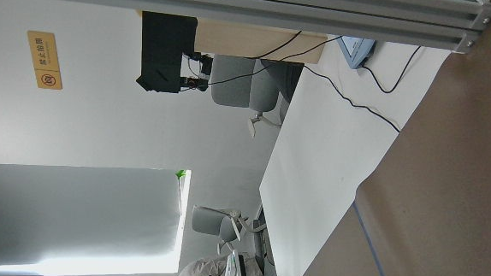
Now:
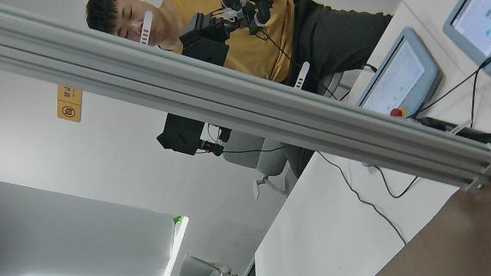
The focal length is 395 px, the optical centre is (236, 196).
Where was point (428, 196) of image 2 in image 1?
[419, 78]
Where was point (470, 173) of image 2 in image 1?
[458, 30]
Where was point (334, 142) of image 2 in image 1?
[306, 15]
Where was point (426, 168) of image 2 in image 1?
[410, 31]
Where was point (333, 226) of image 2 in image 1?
[330, 138]
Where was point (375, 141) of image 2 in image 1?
[350, 7]
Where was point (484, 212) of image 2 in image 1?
[477, 70]
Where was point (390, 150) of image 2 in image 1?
[368, 15]
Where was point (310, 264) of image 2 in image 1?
[314, 182]
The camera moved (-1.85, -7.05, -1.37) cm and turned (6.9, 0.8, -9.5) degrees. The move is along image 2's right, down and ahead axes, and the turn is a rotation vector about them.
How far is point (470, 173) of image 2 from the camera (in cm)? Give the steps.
Match in image 1: (458, 30)
Lens distortion: small
Corrected for the turn = (458, 30) rotated by (-6.9, -0.8, 9.5) degrees = (462, 120)
Shift in y = 120 - 173 = -53 px
Pixels from centre = 120 - 196 = -76 px
Depth = (focal length × move down - pixels from centre × move ahead) / shift = (395 × (-7.05) - (-76) × (-1.37)) / (-53) = (-2784.75 - 104.12) / (-53) = -2888.87 / (-53) = 54.5 cm
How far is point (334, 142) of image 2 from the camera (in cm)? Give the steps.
Match in image 1: (306, 15)
Lens distortion: small
Corrected for the turn = (306, 15) rotated by (-6.9, -0.8, 9.5) degrees = (321, 83)
Shift in y = 83 - 142 = -59 px
Pixels from centre = 83 - 196 = -113 px
Depth = (focal length × move down - pixels from centre × move ahead) / shift = (395 × (-7.05) - (-113) × (-1.37)) / (-59) = (-2784.75 - 154.81) / (-59) = -2939.56 / (-59) = 49.8 cm
